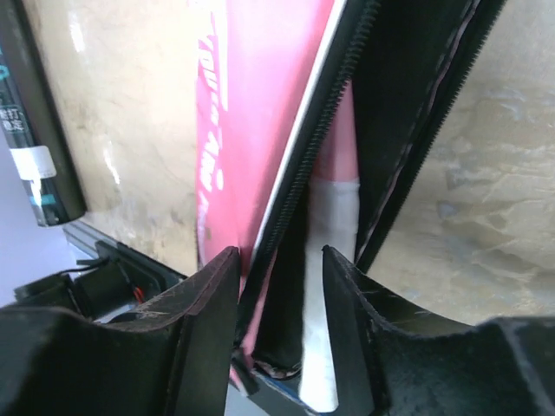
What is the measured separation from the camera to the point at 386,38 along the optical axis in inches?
5.14

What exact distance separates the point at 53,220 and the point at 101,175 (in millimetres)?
127

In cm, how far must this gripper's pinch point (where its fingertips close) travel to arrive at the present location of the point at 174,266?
26.6

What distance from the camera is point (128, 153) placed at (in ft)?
1.198

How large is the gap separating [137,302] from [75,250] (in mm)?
296

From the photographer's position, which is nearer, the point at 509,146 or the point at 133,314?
the point at 133,314

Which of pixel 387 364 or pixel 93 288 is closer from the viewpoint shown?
pixel 387 364

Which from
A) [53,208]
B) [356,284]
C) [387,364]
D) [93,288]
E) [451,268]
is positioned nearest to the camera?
[387,364]

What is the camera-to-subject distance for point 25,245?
628 millimetres

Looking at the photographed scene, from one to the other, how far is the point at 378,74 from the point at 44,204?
1.700ft

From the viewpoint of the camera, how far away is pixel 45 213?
1.601ft

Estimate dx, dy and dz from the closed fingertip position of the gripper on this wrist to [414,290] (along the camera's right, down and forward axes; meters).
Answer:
(0.072, 0.024, 0.035)

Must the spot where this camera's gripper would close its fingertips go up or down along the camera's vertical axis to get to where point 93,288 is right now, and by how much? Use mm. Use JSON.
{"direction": "down", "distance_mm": 76}

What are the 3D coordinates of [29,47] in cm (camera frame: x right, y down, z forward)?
(-32.9, -21.4, 43.4)

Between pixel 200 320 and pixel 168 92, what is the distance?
24.6 centimetres

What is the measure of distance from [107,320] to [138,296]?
46mm

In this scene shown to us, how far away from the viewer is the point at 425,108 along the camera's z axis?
0.133 meters

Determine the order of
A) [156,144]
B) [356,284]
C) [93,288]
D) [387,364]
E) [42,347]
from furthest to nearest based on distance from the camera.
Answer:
[93,288]
[156,144]
[356,284]
[387,364]
[42,347]

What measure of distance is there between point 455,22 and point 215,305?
0.127m

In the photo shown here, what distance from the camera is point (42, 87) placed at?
1.485ft

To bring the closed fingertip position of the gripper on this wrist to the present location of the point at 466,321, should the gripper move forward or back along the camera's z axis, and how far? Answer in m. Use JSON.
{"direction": "forward", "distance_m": 0.020}

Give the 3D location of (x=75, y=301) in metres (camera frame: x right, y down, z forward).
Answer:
(-0.251, 0.106, 0.407)

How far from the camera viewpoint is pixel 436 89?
0.131 meters

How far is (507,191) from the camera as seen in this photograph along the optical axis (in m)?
0.138

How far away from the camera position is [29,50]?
0.435 metres

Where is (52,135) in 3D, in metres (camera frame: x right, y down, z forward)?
(-0.323, -0.109, 0.470)

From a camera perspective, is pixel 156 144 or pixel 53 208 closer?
pixel 156 144
